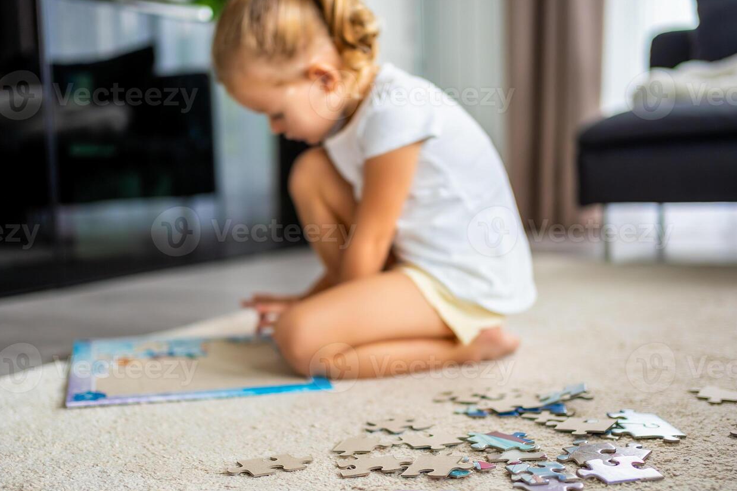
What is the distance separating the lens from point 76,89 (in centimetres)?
219

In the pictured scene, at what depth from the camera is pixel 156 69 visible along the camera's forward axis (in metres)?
2.49

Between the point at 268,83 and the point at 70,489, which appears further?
the point at 268,83

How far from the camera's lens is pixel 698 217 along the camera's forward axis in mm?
3554

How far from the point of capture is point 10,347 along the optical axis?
141cm

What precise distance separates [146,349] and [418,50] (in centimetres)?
318

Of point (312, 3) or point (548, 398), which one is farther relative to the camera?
point (312, 3)

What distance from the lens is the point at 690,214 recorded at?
359 centimetres

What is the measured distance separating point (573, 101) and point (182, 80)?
1917 mm

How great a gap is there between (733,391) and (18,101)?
73.8 inches

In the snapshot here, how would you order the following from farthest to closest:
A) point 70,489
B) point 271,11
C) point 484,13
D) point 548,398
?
point 484,13, point 271,11, point 548,398, point 70,489

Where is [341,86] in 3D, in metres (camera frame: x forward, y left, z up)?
(1.23, 0.05, 0.26)

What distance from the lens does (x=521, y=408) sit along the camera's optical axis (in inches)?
37.2

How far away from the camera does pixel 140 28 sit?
2.43 m

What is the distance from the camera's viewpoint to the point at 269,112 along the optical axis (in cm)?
123

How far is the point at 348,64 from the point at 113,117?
1.35m

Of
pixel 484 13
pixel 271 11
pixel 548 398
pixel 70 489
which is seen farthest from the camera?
pixel 484 13

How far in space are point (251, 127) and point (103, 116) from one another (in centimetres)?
75

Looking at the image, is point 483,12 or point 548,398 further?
point 483,12

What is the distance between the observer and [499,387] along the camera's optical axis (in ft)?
3.50

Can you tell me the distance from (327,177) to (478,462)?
70 cm

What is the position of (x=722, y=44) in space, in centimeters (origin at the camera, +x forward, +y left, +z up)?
(258, -125, 70)

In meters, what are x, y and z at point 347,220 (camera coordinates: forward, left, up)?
(1.35, 0.04, 0.05)
